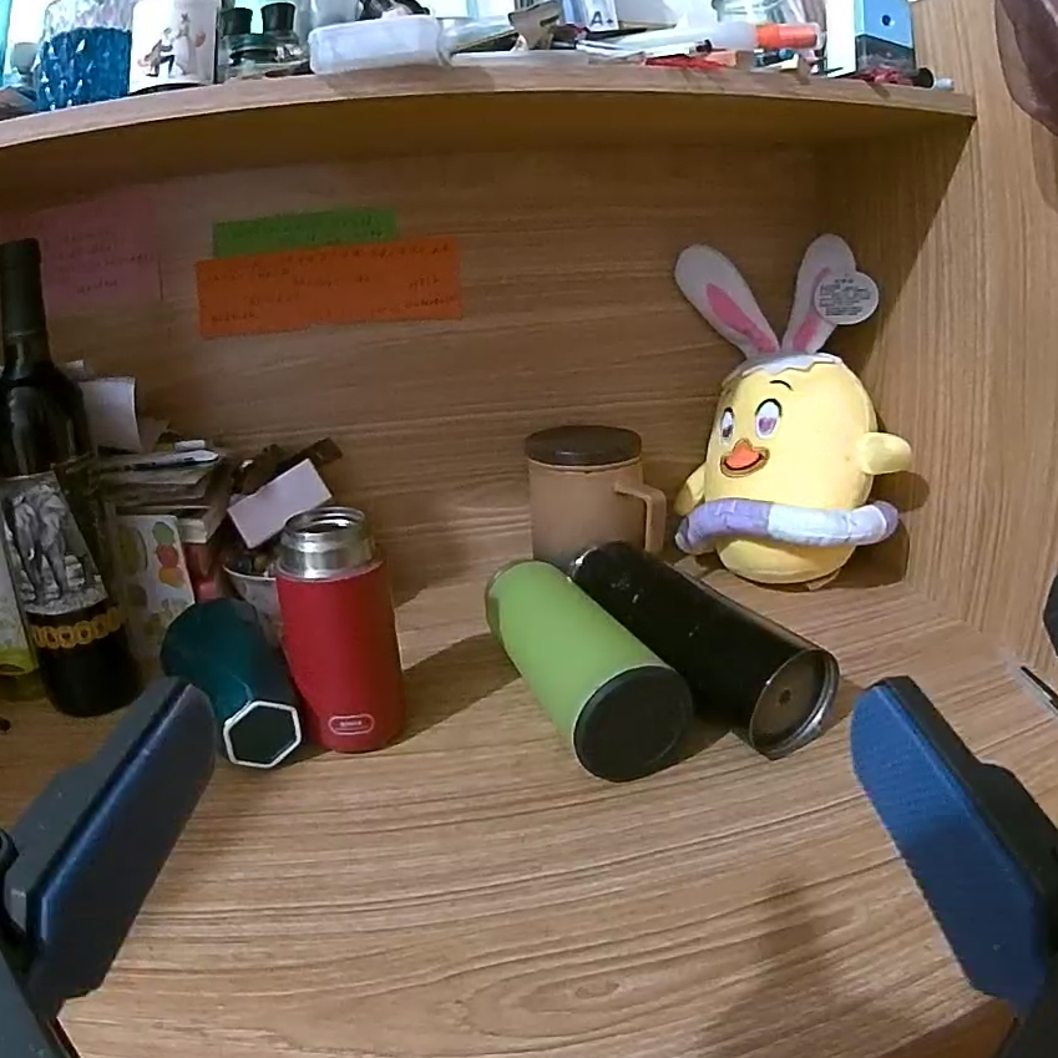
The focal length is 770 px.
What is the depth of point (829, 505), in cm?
51.7
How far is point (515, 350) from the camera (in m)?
0.618
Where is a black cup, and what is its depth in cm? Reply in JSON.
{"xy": [707, 647], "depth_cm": 39.9}
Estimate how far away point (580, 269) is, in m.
0.612
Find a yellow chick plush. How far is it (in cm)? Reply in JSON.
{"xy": [791, 466], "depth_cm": 52.8}
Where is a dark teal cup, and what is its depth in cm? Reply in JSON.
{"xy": [237, 699], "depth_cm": 36.1}
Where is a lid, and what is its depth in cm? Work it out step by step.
Location: (585, 445)
Edge pixels: (524, 446), (641, 446)
Apparent size = 641 - 524 = 117 px
Actual size ~ 8.8 cm
Distance = focal length * actual size / apparent size = 770 * 8.8 / 117 = 57.9 cm
